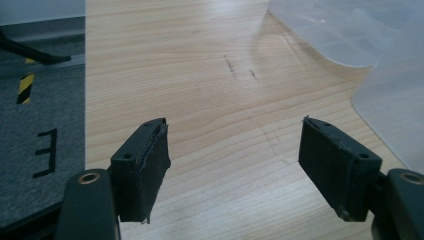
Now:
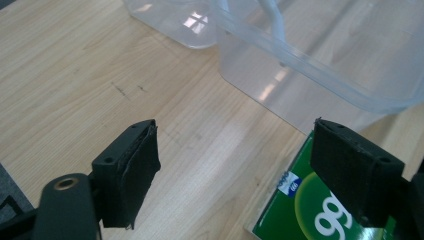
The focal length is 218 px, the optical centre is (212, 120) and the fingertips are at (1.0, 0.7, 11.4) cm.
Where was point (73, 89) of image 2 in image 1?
[184, 44]
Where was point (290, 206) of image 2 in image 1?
out of view
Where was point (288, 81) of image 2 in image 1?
out of view
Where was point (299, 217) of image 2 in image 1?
out of view
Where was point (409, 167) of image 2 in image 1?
out of view
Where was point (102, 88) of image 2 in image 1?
[212, 55]
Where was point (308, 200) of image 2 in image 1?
out of view
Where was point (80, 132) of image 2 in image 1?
[170, 82]
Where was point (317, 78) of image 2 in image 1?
out of view
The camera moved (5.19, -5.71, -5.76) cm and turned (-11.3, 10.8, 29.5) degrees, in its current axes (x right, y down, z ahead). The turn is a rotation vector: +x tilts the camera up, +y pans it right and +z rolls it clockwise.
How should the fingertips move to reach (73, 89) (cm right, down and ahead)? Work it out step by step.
Match in image 1: (184, 44)
Lens distortion: small
Without the rotation = (184, 44) rotated by (11.3, -10.8, -29.5) degrees = (86, 26)
Parallax in y = 26 - 89 = -63 px
Pixels from centre = 26 - 120 = -94 px
Depth = (focal length × move down - pixels from centre × move ahead) / parallax = (218 × (-5.71) - (-94) × (-5.76)) / (-63) = (-1244.78 - 541.44) / (-63) = -1786.22 / (-63) = 28.4 cm
Right of the camera ≈ -18.3 cm
Down from the camera ≈ -4.0 cm
From the fingertips = (right, down, depth) - fingertips = (-18.3, -4.0, 28.4) - (1.0, 0.7, 11.4) = (-19.3, -4.7, 17.0) cm
Between the fingers? no
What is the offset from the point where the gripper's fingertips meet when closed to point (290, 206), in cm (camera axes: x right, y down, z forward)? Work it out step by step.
Match in image 1: out of view, so can't triangulate
Depth by eye ≈ 14.2 cm
Right of the camera = (x - centre x) × depth / focal length = (290 - 212) × 14.2 / 218 = 5.1 cm
Down from the camera = (y - centre y) × depth / focal length = (206 - 120) × 14.2 / 218 = 5.6 cm
From the fingertips = (right, down, depth) - fingertips = (5.1, 5.6, 14.2) - (1.0, 0.7, 11.4) = (4.1, 4.9, 2.8) cm
Between the fingers? no
